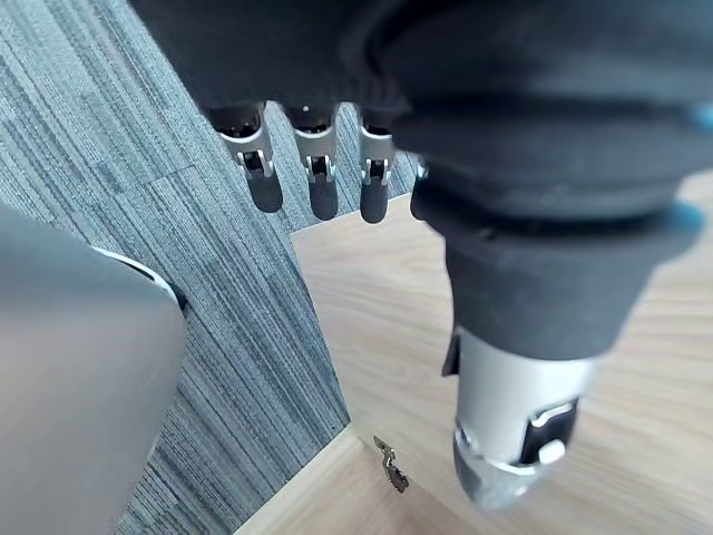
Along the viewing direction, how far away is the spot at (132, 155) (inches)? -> 20.3 in
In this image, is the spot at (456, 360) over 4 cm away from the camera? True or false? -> true
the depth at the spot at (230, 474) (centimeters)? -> 59.1 cm
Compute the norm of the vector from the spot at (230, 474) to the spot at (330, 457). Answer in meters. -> 0.181 m
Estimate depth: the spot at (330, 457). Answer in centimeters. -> 65.9 cm
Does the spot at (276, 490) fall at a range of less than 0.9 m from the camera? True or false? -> true
